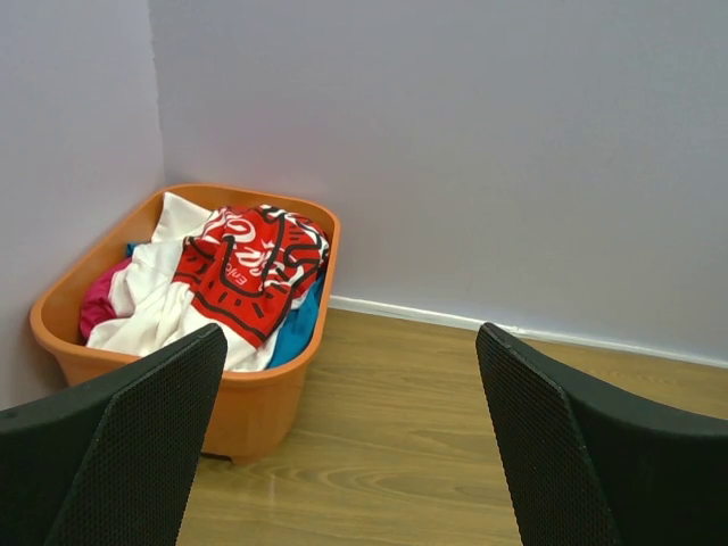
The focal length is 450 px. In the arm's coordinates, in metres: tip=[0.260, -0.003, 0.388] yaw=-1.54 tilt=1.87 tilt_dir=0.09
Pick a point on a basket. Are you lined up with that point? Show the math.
Basket: pixel (245, 411)
Spot straight below the gripper: below the picture
Gap right in the picture ≈ -0.066 m
Gap up in the picture ≈ 0.177 m
Picture right, in the arm's axes = (cos(yaw), sin(yaw)) = (cos(-1.54), sin(-1.54)) = (0.031, -1.000)
Picture up, in the arm's axes = (-sin(yaw), cos(yaw)) = (1.000, 0.031)
Move = gap right × picture right + gap up × picture up = -0.066 × (0.031, -1.000) + 0.177 × (1.000, 0.031) = (0.175, 0.071) m
Goal = tip + move = (0.260, -0.003) + (0.175, 0.071) = (0.435, 0.068) m
Length of the move = √(0.175² + 0.071²) = 0.189 m
Lined up (within 0.02 m)? 0.189 ≥ 0.02, so no
